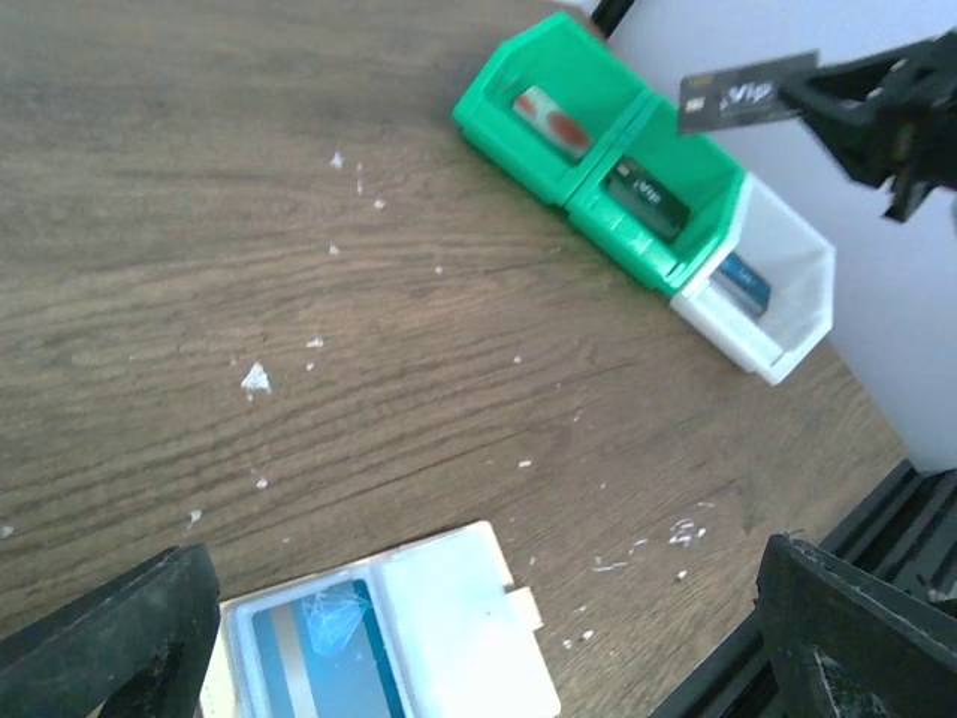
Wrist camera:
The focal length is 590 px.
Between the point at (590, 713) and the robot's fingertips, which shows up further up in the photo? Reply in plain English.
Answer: The robot's fingertips are further up in the photo.
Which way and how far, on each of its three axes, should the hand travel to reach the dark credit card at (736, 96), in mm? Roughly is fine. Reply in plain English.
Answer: Your fingertips get to the dark credit card at (736, 96) if you move the hand 166 mm right, 71 mm up and 351 mm forward.
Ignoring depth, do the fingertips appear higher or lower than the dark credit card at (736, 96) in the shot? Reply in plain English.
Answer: The fingertips are lower in the shot.
